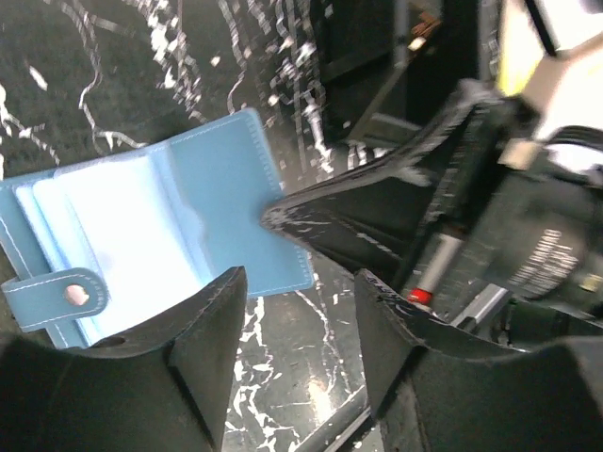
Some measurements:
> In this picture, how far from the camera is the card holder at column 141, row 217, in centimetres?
approx. 19.8 centimeters
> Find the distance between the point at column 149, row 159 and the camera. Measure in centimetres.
approx. 20.0 centimeters
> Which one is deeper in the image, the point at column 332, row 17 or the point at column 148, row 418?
the point at column 332, row 17
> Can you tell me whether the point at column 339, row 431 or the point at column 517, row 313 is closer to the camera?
the point at column 339, row 431
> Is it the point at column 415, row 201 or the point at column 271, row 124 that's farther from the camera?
the point at column 271, row 124
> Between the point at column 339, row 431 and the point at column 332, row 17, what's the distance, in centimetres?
approx. 35.3 centimeters
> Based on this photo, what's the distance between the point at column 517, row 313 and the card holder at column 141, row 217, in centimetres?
approx. 47.5 centimeters
